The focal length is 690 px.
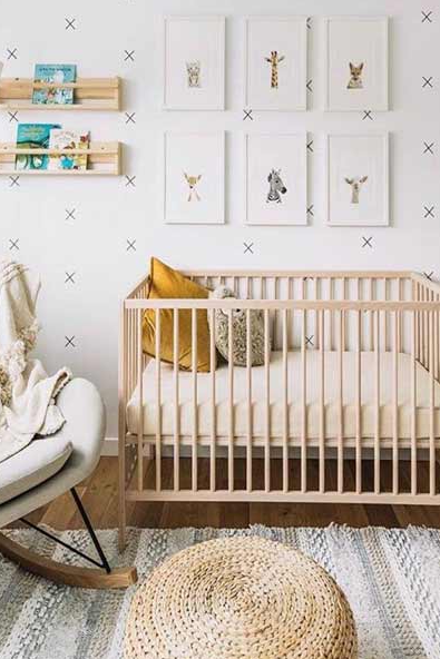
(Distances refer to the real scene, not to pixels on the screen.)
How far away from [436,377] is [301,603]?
56.3 inches

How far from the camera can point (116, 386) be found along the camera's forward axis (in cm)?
329

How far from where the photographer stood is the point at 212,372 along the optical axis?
7.71 feet

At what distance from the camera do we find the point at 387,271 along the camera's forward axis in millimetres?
3117

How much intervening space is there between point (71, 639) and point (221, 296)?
1.51 meters

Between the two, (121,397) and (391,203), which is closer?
(121,397)

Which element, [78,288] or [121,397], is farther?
[78,288]

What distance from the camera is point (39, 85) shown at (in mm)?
3068

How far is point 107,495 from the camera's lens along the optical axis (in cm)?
288

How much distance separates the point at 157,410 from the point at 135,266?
99cm

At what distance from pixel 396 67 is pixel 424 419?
1.63 m

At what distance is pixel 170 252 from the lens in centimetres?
320

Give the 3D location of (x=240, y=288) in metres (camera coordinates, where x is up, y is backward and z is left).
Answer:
(0.19, -3.17, -0.09)

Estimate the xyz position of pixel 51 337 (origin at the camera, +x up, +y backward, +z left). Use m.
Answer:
(-0.03, -3.29, 0.79)

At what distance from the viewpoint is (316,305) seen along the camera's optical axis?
2.37 m

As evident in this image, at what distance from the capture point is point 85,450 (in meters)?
2.09

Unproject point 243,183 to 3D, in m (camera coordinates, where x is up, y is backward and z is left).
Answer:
(0.68, -3.13, -0.11)

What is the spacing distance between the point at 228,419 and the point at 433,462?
72 cm

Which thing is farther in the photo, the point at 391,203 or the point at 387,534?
the point at 391,203

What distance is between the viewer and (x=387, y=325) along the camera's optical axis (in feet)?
9.52

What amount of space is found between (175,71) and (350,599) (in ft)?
7.51
